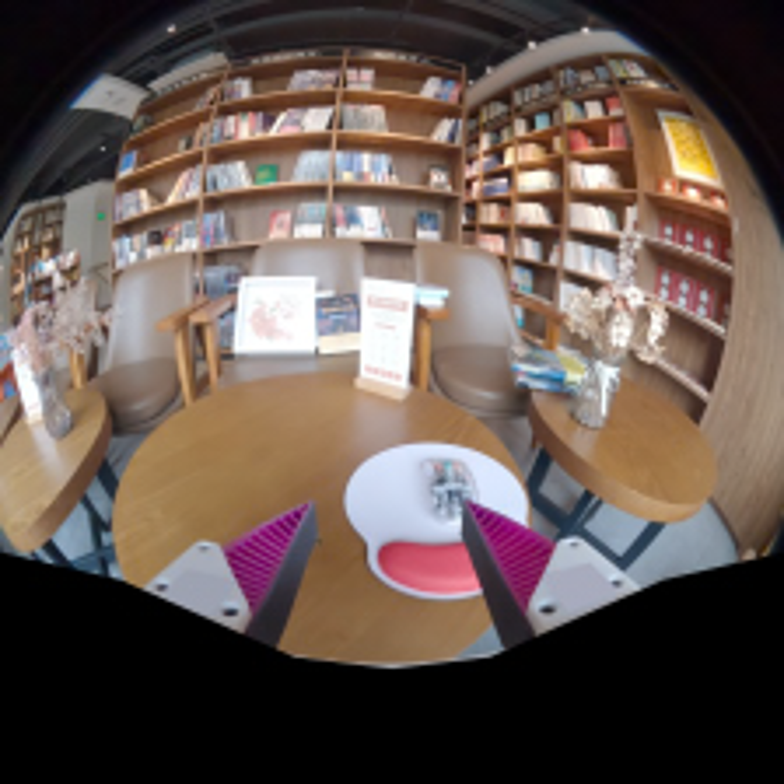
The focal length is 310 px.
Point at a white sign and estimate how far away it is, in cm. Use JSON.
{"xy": [386, 306], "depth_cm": 53.7}
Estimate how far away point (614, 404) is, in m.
0.640
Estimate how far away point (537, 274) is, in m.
2.800
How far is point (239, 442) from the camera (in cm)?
43.2
